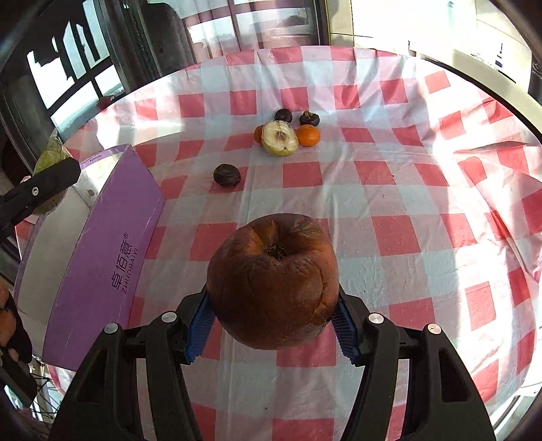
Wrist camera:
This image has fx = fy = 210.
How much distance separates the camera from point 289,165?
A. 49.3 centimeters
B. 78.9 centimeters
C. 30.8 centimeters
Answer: C
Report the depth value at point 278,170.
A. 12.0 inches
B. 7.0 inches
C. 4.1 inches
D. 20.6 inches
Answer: A
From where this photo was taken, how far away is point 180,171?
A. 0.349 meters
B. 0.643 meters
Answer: A
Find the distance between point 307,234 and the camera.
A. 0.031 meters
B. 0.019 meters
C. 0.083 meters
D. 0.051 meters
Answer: C
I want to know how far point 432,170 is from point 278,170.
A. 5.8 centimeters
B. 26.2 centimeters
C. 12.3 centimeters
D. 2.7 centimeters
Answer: B
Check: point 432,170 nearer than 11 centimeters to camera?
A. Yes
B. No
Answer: B
